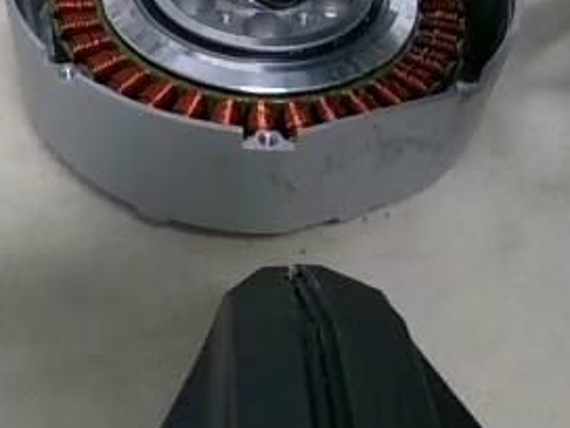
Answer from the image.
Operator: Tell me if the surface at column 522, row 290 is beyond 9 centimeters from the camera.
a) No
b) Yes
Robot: b) Yes
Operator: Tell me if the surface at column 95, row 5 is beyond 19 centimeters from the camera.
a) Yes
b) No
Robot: b) No
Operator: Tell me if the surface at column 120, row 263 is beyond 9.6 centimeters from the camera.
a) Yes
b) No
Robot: a) Yes
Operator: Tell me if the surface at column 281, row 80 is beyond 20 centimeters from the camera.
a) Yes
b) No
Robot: b) No
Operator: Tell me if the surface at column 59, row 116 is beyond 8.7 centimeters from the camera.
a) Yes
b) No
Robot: a) Yes
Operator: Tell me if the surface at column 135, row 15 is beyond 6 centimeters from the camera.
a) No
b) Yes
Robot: b) Yes
